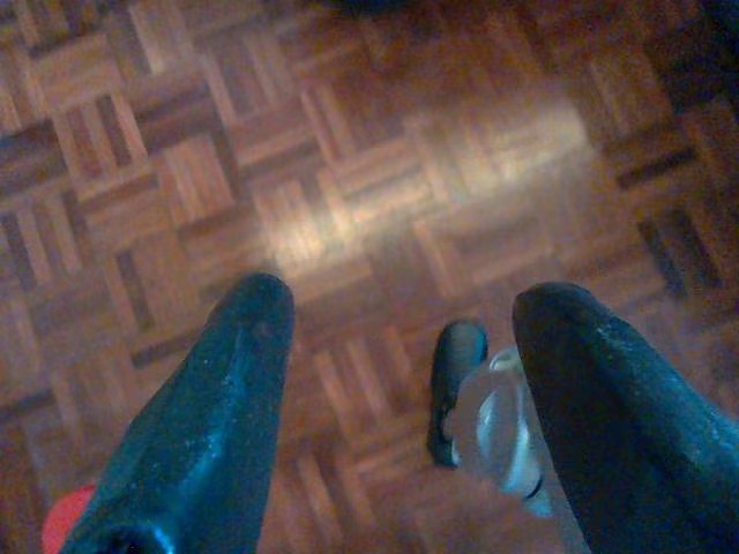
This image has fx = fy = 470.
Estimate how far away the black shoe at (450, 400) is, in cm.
62.7
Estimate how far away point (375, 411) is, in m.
0.666
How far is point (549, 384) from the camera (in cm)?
8.9
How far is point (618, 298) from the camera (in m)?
0.655
